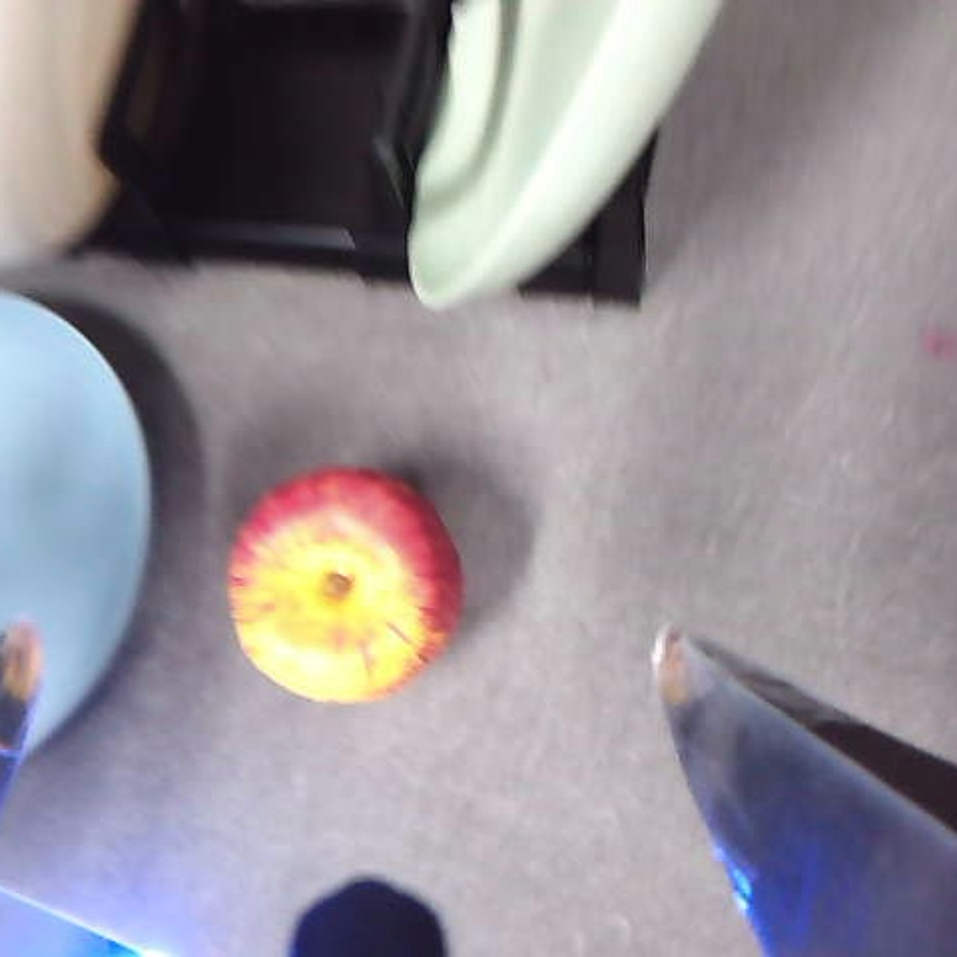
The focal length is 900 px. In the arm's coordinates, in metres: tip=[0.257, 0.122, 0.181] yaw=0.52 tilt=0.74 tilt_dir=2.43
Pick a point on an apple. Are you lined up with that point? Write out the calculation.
Apple: at (345, 573)
Spot straight below the gripper: (503, 716)
Gap right in the picture ≈ -0.036 m
Gap up in the picture ≈ 0.037 m
Picture right, in the arm's axes = (cos(yaw), sin(yaw)) = (cos(0.52), sin(0.52)) = (0.868, 0.497)
Picture up, in the arm's axes = (-sin(yaw), cos(yaw)) = (-0.497, 0.868)
Move = gap right * picture right + gap up * picture up = -0.036 * (0.868, 0.497) + 0.037 * (-0.497, 0.868) = (-0.050, 0.014) m
Target = tip + move = (0.257, 0.122) + (-0.050, 0.014) = (0.207, 0.136) m
Length of the move = sqrt((-0.050)^2 + 0.014^2) = 0.052 m
Lined up (within 0.02 m)? 0.052 >= 0.02, so no
